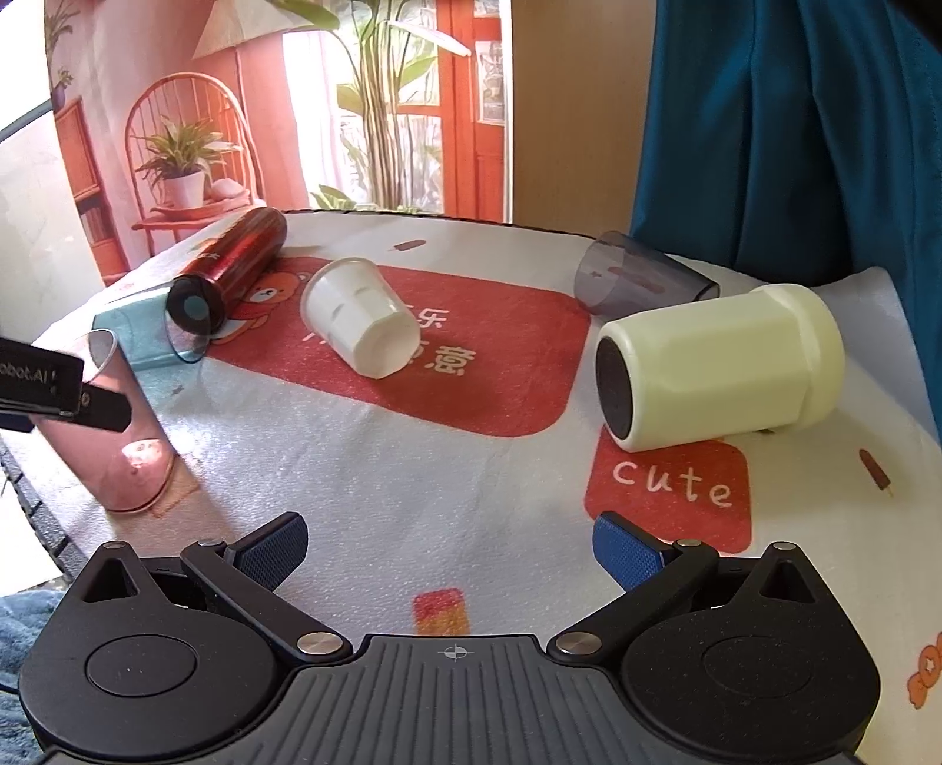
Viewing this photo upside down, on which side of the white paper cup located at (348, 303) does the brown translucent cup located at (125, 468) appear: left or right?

right

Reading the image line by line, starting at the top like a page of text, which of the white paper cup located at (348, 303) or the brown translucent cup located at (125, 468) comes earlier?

the white paper cup

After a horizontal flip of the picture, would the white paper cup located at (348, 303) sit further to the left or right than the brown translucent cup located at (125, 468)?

left

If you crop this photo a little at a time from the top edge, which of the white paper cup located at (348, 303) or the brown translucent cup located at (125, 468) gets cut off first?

the white paper cup

